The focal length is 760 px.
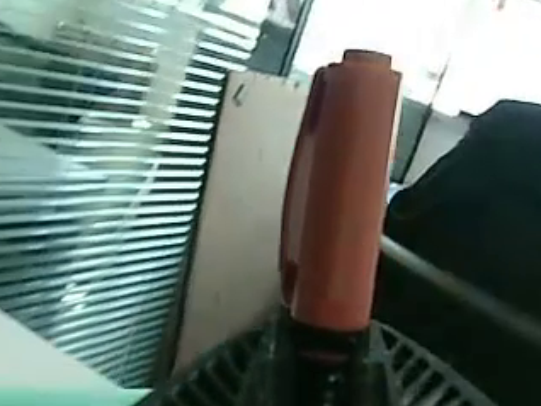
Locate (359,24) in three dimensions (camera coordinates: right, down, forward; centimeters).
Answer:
(17.2, -34.4, 147.2)

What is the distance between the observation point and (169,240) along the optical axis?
49.79 inches

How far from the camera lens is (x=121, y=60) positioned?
3.527ft

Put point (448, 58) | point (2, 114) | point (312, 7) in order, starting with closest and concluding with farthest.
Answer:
1. point (2, 114)
2. point (312, 7)
3. point (448, 58)

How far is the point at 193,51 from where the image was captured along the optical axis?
1179mm

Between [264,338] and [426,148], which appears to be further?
[426,148]

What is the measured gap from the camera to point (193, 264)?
120.0cm

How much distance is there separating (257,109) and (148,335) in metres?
0.427

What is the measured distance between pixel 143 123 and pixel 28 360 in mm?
538

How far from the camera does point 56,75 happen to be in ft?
3.292

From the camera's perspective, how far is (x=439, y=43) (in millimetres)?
1801

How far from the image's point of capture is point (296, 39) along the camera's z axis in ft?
4.339

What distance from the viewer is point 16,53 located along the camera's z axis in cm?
95.3

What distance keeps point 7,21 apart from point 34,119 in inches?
5.06

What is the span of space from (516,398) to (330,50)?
890mm

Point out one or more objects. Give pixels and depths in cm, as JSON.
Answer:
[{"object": "pen", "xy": [332, 219], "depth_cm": 12.5}]

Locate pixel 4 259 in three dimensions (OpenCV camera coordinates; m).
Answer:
(-0.342, 0.073, 1.038)

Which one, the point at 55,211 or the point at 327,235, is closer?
the point at 327,235
